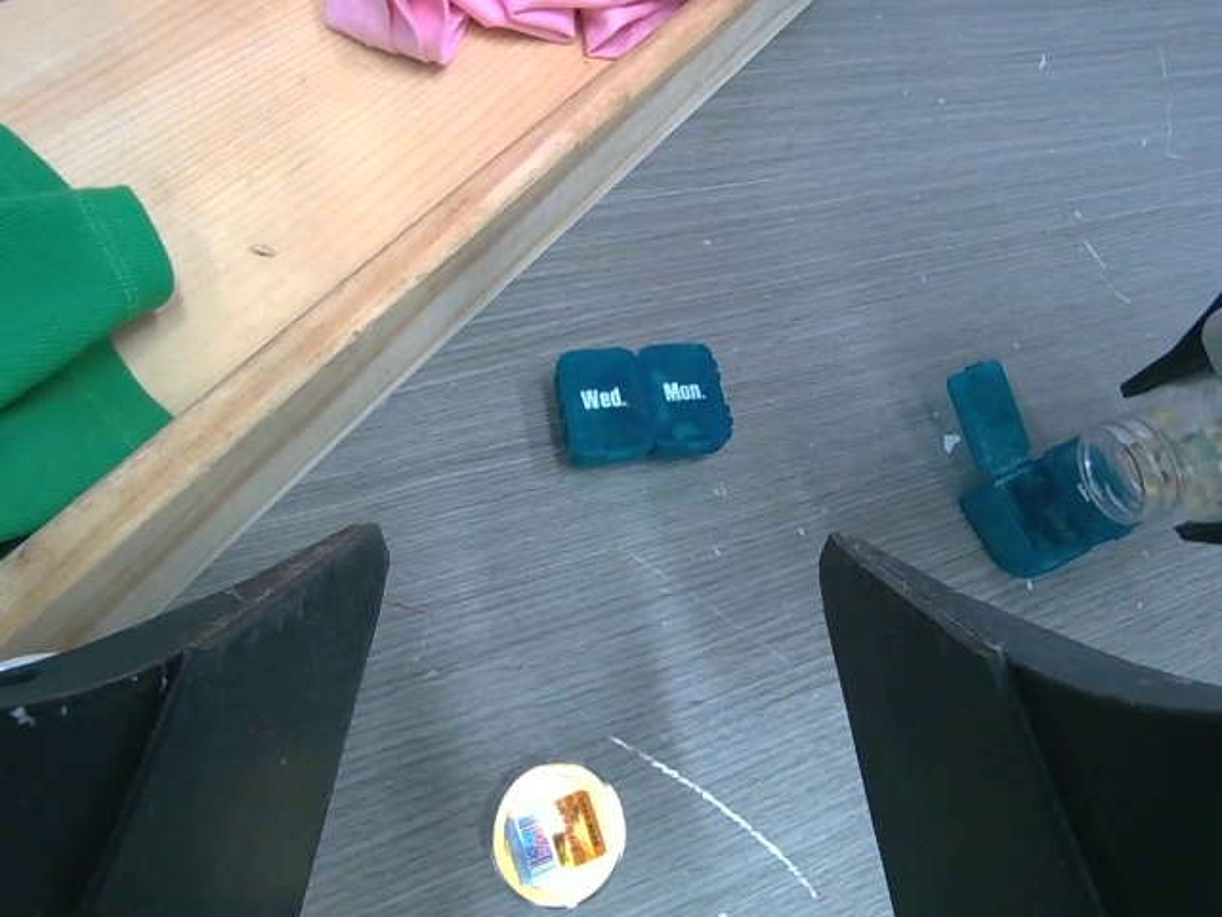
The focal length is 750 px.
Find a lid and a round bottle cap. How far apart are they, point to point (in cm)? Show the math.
Lid: pixel (982, 396), depth: about 28.0 cm
Round bottle cap: pixel (558, 830), depth: about 20.7 cm
Offset in the image plane: about 20.0 cm
Depth offset = 28.0 - 20.7 = 7.3 cm
Total distance = sqrt(offset in the image plane^2 + depth offset^2) = sqrt(20.0^2 + 7.3^2) = 21.3 cm
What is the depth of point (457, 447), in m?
0.26
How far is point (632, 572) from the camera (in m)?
0.26
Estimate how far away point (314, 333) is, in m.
0.21
